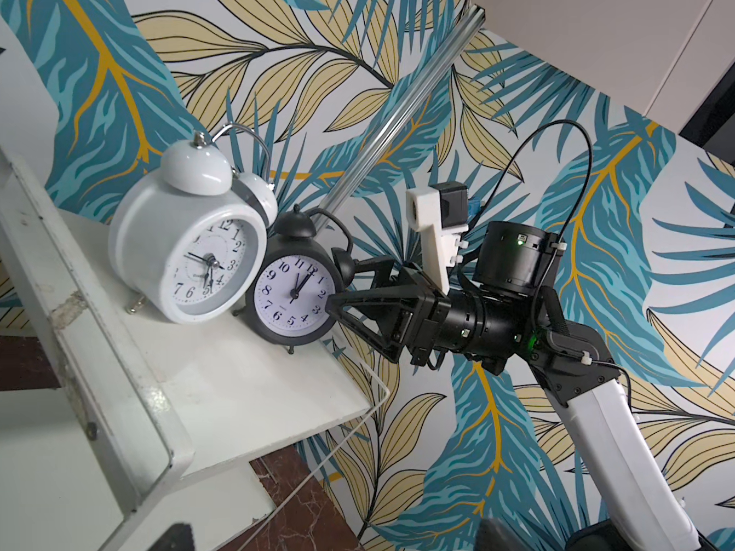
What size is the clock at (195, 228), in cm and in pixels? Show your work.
Real span ≈ 10.3 cm
Opposite edges: (132, 312), (239, 172)
Apparent span = √((239 - 132)² + (312 - 172)²) = 176 px
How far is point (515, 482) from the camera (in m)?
0.722
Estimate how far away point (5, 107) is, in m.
0.414
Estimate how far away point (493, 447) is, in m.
0.741
